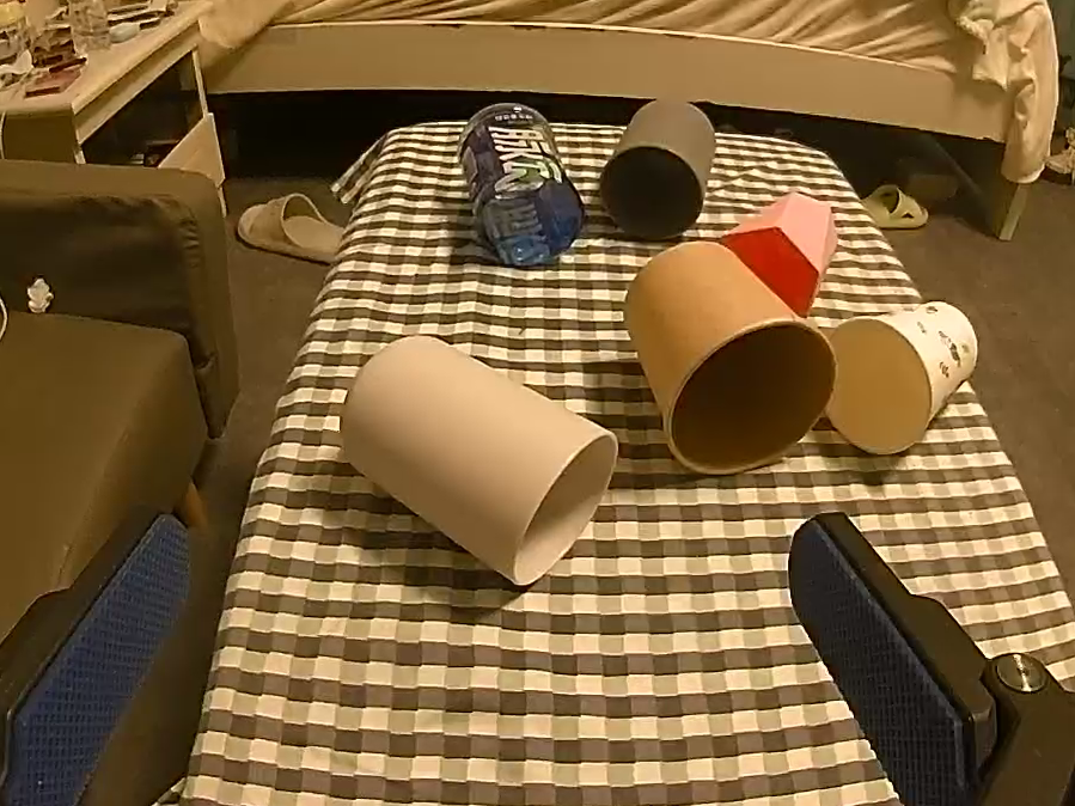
A list of the two items meant to run from right to left was accidentally written left to right. Which item heads that mistaken list, the floral white cup at x=904, y=376 or the grey cup at x=655, y=170? -> The grey cup.
Viewing this photo upside down, on which side of the pink faceted cup at x=785, y=238 does the nightstand at x=85, y=89 appear: right or left? -> Right.
If the image is revealed gradually from the bottom up, which of the floral white cup at x=904, y=376 or the grey cup at x=655, y=170 appears last? -> The grey cup.
Is a left pan the correct fix for the pink faceted cup at x=785, y=238 being off-centre? -> No.
Would the nightstand at x=85, y=89 need a longer hook than the grey cup at x=655, y=170 to pull it in to the camera? -> Yes.
A crop window is centered on the floral white cup at x=904, y=376. To re-center it on the grey cup at x=655, y=170, which way should it slide, left or right? -> Left.
